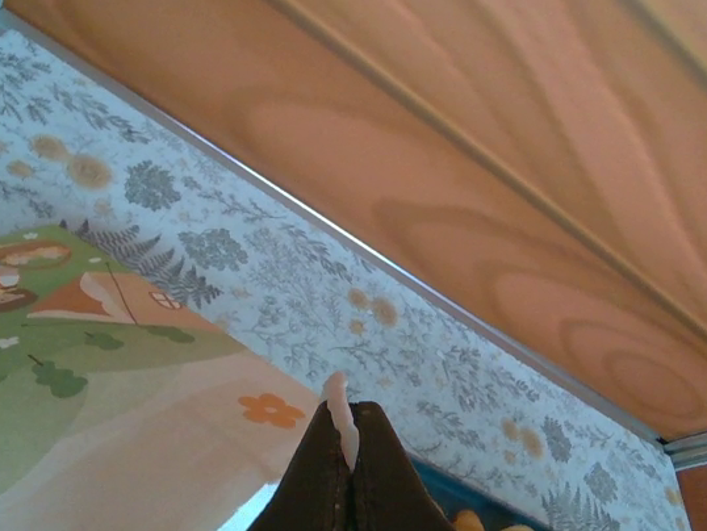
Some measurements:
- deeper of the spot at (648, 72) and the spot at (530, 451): The spot at (530, 451)
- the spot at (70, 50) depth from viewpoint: 55.2 cm
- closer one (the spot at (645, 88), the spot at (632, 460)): The spot at (645, 88)
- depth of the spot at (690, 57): 47.4 cm
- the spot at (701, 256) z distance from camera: 63.6 cm
